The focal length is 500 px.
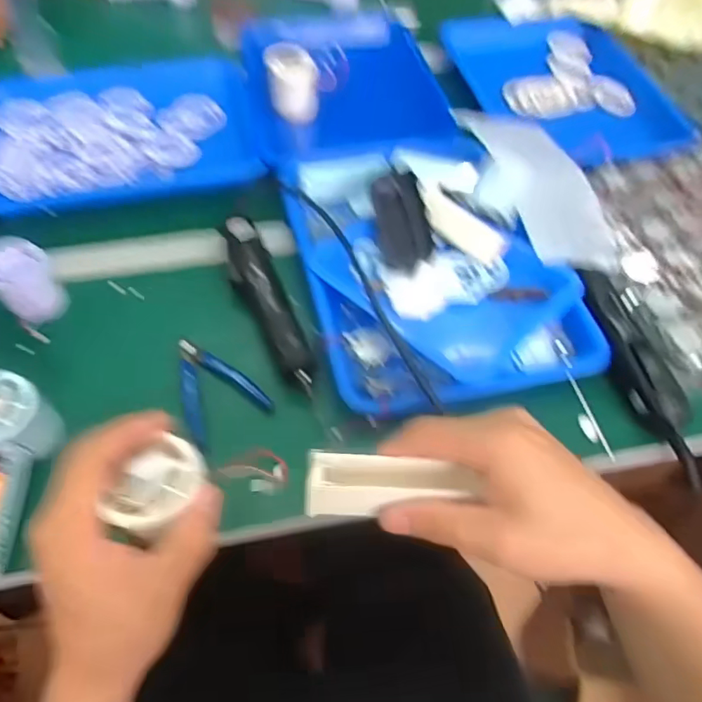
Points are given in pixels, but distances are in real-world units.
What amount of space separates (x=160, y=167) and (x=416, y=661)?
684 millimetres

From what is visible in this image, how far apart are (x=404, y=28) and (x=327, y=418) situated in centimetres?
67.4

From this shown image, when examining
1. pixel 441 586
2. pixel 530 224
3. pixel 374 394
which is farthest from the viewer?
pixel 441 586

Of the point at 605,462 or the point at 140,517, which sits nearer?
the point at 140,517

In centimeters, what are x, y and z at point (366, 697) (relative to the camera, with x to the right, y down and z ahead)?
(2.0, 44.1, 59.2)

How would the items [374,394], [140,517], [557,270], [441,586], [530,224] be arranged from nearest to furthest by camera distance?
[140,517]
[374,394]
[557,270]
[530,224]
[441,586]

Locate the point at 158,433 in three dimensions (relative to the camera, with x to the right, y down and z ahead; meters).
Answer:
(-0.108, 0.047, 0.273)

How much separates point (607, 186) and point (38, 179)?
0.66 m

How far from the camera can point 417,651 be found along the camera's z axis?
59.2cm

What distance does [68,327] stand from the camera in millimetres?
493

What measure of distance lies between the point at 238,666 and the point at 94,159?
67.1 cm

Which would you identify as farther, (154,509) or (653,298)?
(653,298)

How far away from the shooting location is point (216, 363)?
0.47 m

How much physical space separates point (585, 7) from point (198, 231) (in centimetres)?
73.9

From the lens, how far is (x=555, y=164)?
0.55 meters

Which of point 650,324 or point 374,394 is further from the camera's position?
point 650,324

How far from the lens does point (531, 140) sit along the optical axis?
0.56 meters

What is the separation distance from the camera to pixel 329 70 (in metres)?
0.66

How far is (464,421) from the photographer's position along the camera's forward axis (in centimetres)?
27.9

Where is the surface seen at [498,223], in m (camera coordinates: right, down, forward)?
(0.151, -0.127, 0.537)

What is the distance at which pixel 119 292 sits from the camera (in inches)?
20.30

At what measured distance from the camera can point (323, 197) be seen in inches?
23.01

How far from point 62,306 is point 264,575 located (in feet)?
1.45
